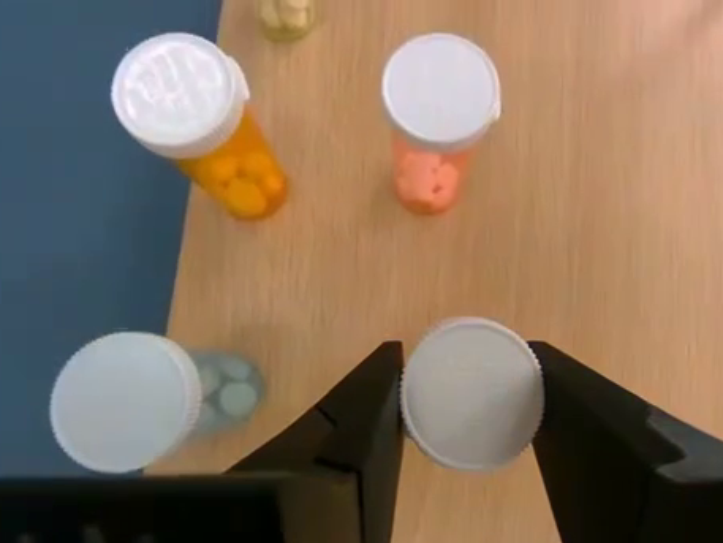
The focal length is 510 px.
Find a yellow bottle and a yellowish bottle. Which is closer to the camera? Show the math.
Yellow bottle: pixel (181, 89), depth: about 10.9 cm
Yellowish bottle: pixel (296, 22), depth: about 16.9 cm
Compare the depths: 10.9 < 16.9
Closer: yellow bottle
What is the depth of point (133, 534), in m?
0.03
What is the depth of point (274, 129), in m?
0.18
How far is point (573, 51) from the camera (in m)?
0.19
